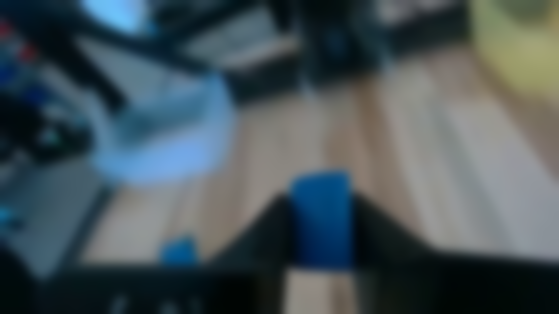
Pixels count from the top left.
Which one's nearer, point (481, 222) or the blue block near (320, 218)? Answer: the blue block near (320, 218)
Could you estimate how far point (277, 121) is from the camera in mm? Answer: 375mm
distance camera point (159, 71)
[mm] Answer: 472mm
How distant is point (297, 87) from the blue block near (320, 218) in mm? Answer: 341mm
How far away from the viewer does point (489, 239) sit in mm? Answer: 194mm
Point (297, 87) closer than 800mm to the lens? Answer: yep
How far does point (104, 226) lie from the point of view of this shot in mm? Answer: 382mm
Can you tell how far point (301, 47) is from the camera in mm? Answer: 389mm
